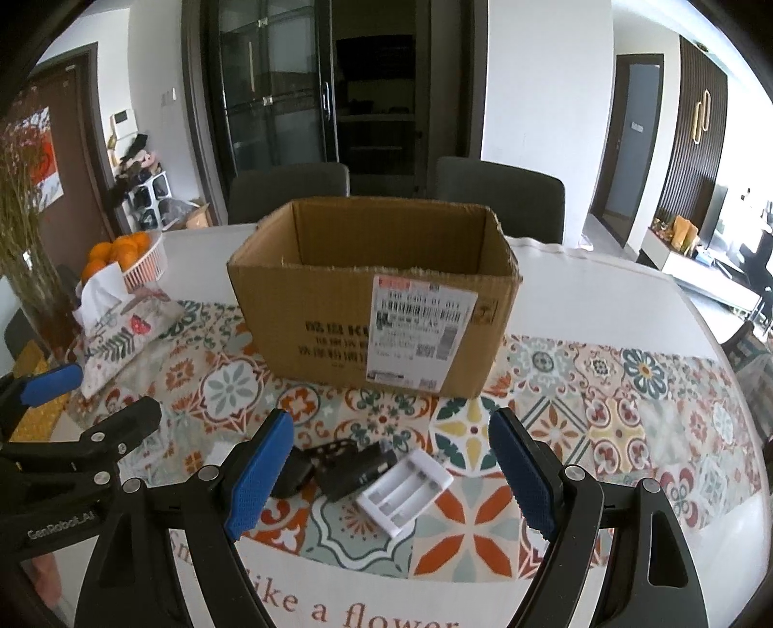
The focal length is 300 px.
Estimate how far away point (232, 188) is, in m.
0.678
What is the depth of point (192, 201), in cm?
148.5
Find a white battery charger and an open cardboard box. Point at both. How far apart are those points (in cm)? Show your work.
White battery charger: pixel (404, 491), depth ≈ 23.4 cm
Open cardboard box: pixel (338, 314), depth ≈ 24.0 cm
Offset across the image ≈ 16.2 cm
Depth offset = 24.0 − 23.4 = 0.6 cm
Total distance = √(offset across the image² + depth offset²) = √(16.2² + 0.6²) = 16.2 cm
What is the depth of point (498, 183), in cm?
67.4
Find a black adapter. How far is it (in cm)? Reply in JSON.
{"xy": [353, 469], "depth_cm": 23.0}
